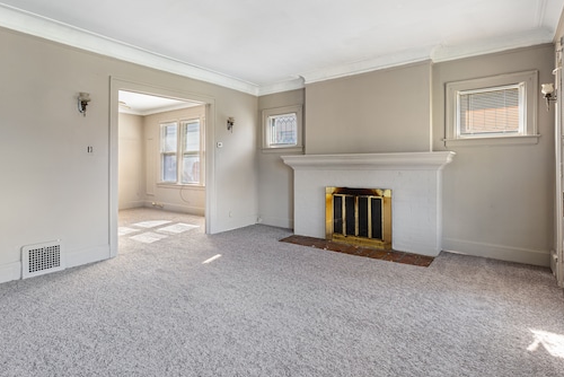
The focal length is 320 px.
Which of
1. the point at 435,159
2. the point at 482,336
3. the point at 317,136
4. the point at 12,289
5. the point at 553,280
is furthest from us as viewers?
the point at 317,136

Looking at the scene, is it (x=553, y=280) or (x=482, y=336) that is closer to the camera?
(x=482, y=336)

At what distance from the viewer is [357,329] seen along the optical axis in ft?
7.95

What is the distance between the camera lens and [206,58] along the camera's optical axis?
4.43m

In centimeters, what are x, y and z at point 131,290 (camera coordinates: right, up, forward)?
(-142, -96, 299)

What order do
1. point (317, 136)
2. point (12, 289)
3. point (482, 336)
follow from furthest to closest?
point (317, 136)
point (12, 289)
point (482, 336)

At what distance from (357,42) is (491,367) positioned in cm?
351

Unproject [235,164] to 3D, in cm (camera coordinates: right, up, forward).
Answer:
(-87, 45, 577)

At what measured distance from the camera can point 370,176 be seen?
4758 mm

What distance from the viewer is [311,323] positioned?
8.17 ft

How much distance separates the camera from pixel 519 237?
406 cm

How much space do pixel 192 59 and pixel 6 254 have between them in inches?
127

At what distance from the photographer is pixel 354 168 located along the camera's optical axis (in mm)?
4866

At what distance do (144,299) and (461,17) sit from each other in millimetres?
4174

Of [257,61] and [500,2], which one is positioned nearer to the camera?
[500,2]

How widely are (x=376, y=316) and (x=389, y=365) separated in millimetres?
627

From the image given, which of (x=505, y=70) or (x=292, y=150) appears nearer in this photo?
(x=505, y=70)

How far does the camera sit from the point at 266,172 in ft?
20.2

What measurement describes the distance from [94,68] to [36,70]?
0.62m

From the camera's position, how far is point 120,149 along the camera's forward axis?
806 centimetres

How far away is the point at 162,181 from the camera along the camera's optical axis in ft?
27.1

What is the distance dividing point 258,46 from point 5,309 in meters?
3.76

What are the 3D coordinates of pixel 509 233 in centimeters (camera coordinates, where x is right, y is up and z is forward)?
(273, -52, 411)
